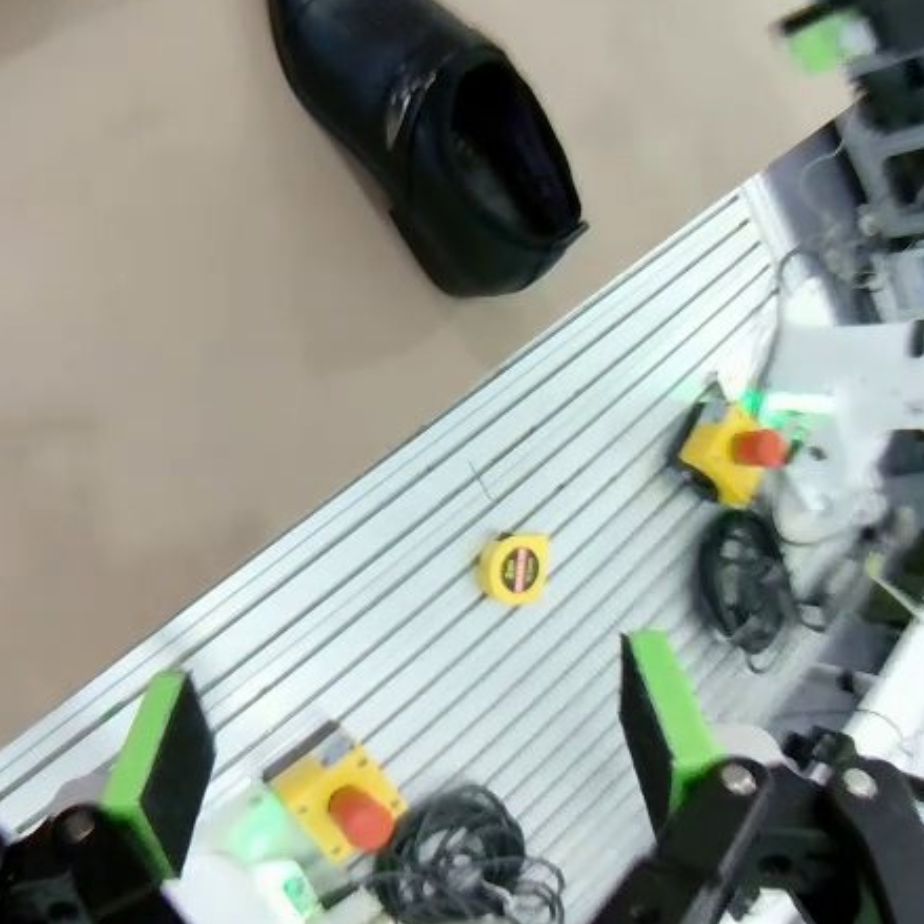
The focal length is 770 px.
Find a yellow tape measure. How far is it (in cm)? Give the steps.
Pixel: (516, 565)
Opposite edges: (513, 533), (513, 605)
Apparent size = 605 - 533 = 72 px
Actual size: about 6.0 cm
Depth = focal length * actual size / apparent size = 770 * 6.0 / 72 = 64.2 cm
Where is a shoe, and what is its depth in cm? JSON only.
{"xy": [428, 114], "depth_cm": 36.5}
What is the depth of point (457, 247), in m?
0.400
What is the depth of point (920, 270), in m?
2.244
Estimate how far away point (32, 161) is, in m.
0.346
